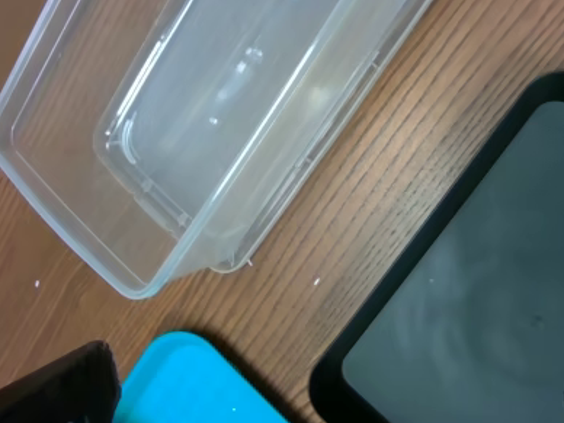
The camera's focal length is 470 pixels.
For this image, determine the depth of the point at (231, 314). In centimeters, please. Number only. 39.4
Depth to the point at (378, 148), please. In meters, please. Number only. 0.334
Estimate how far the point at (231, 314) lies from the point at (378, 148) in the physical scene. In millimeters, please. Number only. 179
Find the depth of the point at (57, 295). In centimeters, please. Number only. 48.0
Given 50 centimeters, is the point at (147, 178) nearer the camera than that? yes
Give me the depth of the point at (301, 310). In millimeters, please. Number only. 366
